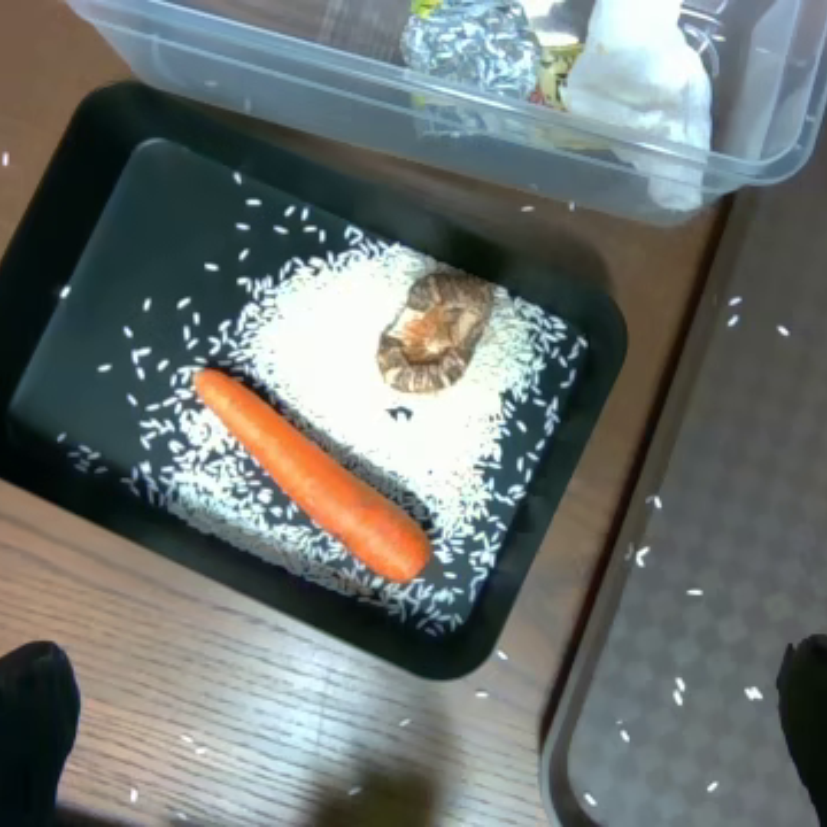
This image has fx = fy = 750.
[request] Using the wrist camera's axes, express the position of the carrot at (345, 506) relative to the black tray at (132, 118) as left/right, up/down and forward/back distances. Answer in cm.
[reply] Right 10.8 cm, down 18.6 cm, back 2.4 cm
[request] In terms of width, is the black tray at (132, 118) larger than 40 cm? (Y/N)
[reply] N
